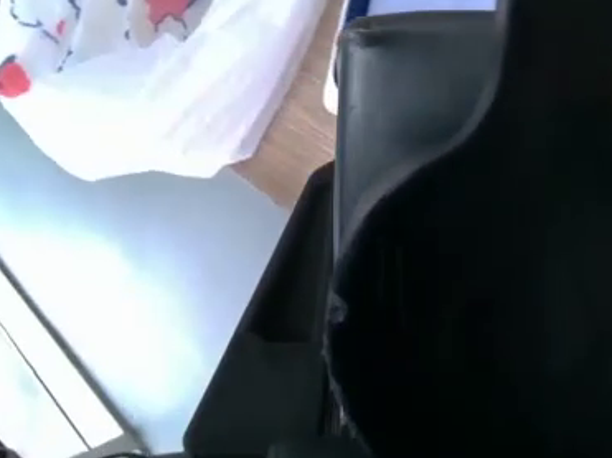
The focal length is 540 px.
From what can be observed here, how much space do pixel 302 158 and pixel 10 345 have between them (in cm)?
212.9

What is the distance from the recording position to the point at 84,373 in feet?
6.352

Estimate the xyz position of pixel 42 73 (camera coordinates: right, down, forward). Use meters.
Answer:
(-0.165, -0.100, 0.364)

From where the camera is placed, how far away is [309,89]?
313 mm

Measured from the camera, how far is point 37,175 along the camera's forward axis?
2059 millimetres

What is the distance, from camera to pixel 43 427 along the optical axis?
6.343 feet

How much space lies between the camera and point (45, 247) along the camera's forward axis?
6.734 feet

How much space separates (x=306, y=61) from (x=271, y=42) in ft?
0.114

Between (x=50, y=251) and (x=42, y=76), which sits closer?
(x=42, y=76)

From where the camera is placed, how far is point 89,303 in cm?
189.7

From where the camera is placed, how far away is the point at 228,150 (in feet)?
1.100

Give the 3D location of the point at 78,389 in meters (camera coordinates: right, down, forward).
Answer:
(-0.756, 0.541, 1.969)

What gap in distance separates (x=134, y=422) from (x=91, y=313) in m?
0.381

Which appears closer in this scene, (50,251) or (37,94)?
(37,94)

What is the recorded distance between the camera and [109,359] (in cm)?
184.5

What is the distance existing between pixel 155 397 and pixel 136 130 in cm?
156.0

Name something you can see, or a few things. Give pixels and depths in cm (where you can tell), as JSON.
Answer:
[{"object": "dark pack", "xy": [518, 241]}, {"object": "bag", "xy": [155, 27], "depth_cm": 38.7}]

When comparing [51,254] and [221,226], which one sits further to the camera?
[51,254]
